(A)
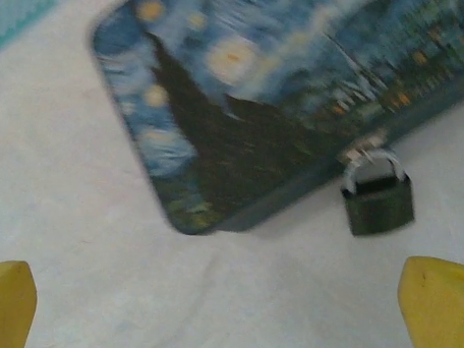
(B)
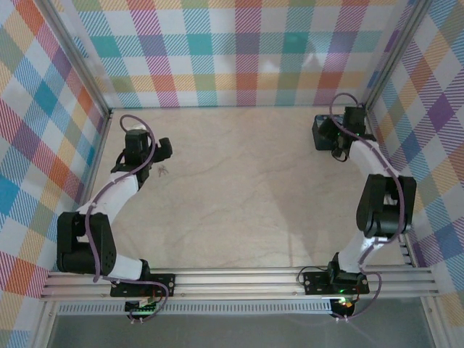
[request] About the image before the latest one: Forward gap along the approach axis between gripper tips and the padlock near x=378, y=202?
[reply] Approximately 8.5 cm.
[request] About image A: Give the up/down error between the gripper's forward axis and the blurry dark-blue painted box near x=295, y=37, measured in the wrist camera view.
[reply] The blurry dark-blue painted box near x=295, y=37 is 3.3 cm up.
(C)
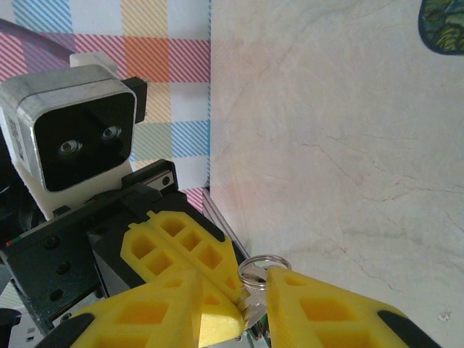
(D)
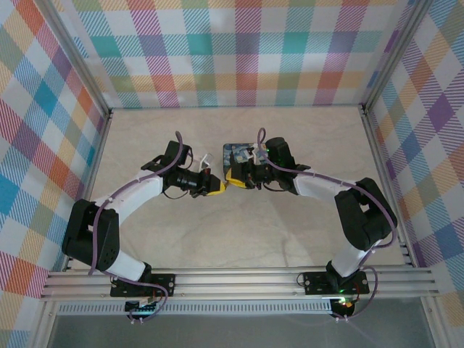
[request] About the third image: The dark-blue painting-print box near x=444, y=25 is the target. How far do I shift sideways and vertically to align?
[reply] Shift it 7.0 cm to the right and 7.5 cm up.
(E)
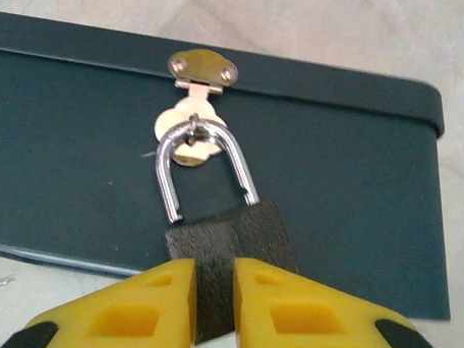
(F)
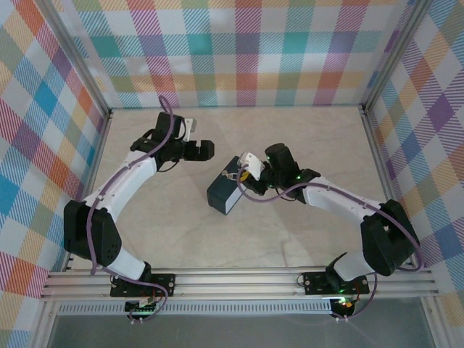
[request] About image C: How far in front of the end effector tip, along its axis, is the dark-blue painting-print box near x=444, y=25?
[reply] That'd be 3.8 cm.
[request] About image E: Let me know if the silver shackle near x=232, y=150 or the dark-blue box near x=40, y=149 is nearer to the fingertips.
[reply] Pretty sure it's the silver shackle.
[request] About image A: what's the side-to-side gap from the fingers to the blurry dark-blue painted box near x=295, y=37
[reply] That's 3.5 cm to the right.
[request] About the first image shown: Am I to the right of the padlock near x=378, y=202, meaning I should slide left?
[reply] No.
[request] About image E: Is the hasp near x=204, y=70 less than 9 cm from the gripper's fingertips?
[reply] Yes.
